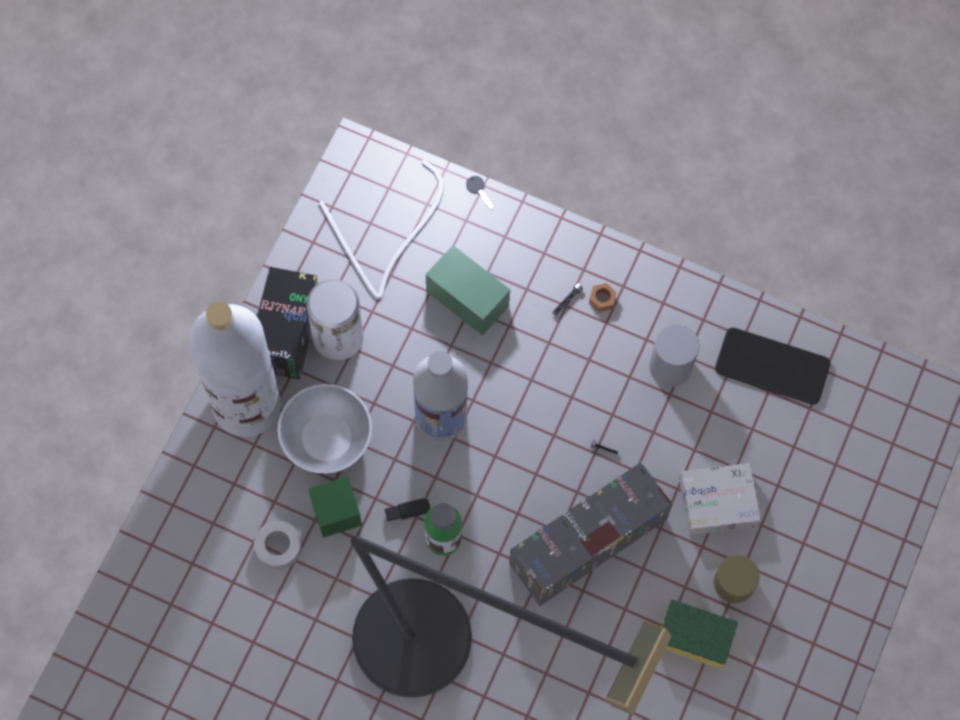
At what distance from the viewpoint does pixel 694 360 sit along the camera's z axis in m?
2.423

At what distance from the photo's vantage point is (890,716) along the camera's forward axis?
10.487ft

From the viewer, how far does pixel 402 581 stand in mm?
2367

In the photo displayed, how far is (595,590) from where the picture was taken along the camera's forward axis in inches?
93.85

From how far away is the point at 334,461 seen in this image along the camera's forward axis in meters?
2.432

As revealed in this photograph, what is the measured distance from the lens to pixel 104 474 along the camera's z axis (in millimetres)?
3330

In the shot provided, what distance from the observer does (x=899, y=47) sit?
11.983 ft

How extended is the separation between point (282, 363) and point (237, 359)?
0.695 ft

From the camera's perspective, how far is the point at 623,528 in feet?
7.682

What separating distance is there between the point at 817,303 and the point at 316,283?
129.4cm

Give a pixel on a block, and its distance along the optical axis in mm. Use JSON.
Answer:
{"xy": [467, 290], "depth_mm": 2464}

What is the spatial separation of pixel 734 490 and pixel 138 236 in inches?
58.81

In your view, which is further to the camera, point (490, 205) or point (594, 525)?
point (490, 205)

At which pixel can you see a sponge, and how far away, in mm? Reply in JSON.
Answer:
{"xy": [699, 633], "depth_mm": 2333}

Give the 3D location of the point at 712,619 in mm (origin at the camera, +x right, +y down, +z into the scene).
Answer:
(285, 318, 2340)

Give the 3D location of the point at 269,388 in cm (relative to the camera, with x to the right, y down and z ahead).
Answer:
(-26.0, 3.5, 235.6)

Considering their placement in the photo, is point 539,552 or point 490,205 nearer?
point 539,552

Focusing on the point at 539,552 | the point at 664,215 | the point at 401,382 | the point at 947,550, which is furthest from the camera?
the point at 664,215

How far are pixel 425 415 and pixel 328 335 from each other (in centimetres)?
16.1
